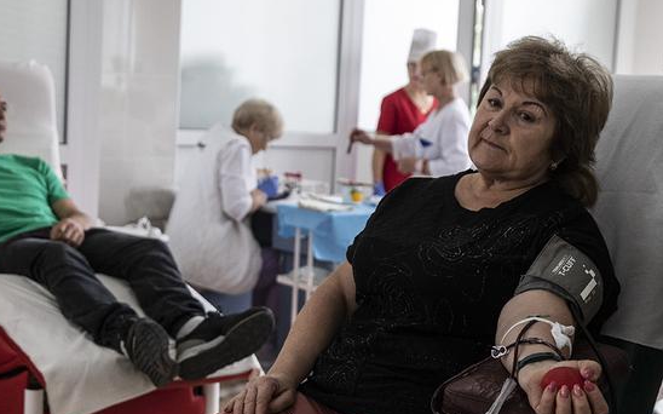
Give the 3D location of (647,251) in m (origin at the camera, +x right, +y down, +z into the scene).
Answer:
(0.53, 0.07, 1.96)

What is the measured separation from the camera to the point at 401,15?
6.53 metres

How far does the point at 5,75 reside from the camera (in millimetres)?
3538

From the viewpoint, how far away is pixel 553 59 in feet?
6.34

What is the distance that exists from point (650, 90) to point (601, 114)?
0.53ft

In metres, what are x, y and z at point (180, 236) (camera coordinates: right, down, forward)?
(-0.57, 0.11, 4.45)

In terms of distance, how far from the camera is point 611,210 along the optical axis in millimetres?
2014

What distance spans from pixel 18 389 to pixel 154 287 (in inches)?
18.6

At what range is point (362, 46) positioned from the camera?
588 cm

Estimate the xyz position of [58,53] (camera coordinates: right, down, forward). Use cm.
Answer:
(-93, -52, 408)

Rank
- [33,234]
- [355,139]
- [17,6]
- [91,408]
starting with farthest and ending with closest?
1. [355,139]
2. [17,6]
3. [33,234]
4. [91,408]

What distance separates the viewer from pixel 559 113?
1915 mm

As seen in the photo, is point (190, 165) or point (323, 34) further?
point (323, 34)

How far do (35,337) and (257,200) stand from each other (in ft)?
6.04

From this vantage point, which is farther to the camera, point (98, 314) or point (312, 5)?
point (312, 5)

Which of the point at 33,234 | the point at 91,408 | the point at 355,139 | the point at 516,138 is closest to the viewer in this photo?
the point at 516,138

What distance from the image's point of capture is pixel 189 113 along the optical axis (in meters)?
5.16

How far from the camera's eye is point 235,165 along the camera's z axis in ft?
14.5

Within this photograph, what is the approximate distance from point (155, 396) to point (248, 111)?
1991 mm

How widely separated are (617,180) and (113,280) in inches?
62.5

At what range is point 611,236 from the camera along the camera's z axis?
2.00m

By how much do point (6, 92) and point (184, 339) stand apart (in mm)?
1135
